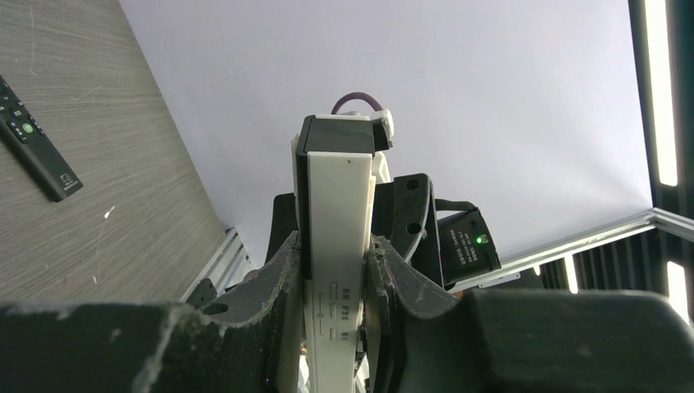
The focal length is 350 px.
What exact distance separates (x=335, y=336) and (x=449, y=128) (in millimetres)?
672

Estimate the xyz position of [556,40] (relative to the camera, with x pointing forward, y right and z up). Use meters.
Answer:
(0.705, 0.422, 0.316)

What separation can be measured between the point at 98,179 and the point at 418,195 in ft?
1.325

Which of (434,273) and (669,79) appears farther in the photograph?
(669,79)

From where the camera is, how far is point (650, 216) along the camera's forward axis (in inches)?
31.33

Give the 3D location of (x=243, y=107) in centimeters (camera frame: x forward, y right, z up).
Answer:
(70.5, -20.7, 17.9)

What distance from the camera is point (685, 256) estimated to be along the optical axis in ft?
7.143

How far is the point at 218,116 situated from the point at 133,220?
0.311 meters

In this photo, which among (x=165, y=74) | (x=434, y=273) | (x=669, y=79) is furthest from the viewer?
(x=669, y=79)

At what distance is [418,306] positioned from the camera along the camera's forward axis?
0.235 ft

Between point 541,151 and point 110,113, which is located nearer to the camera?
point 110,113

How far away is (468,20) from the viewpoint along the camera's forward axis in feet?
2.255

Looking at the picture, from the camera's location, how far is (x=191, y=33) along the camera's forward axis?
0.663 m

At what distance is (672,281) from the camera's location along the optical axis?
229.8cm

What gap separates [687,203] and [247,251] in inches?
102.08

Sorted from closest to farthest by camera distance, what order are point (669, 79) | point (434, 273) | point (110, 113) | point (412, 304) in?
point (412, 304)
point (434, 273)
point (110, 113)
point (669, 79)

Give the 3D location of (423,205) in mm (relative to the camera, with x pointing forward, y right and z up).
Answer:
(212, 46, -5)

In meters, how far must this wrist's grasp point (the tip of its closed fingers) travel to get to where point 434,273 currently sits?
0.086

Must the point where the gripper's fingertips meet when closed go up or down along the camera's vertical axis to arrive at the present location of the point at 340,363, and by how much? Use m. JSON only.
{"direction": "down", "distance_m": 0.053}

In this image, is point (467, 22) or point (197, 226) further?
point (467, 22)

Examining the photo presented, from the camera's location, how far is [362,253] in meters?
0.119

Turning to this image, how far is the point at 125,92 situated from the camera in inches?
21.39

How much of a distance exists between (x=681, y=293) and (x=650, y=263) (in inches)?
10.47

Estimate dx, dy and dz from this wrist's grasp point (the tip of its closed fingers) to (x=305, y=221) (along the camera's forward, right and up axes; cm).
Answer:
(-3.7, -1.0, 1.1)

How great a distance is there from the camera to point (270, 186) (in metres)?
0.752

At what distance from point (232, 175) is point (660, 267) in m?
2.939

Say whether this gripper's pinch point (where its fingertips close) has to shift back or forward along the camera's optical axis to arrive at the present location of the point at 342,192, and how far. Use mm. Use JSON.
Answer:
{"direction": "back", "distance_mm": 43}
